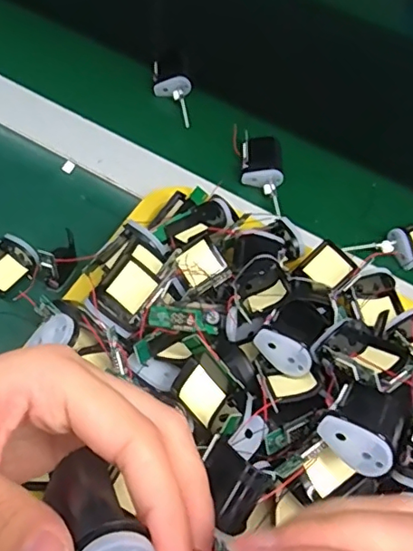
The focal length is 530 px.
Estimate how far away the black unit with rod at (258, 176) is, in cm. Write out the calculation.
Opposite edges: (268, 135), (276, 215)
Real size ≈ 7.2 cm
Apparent size = sqrt((276 - 268)^2 + (215 - 135)^2) = 80 px
Distance from the camera = focal length * real size / apparent size = 530 * 7.2 / 80 = 47.7 cm
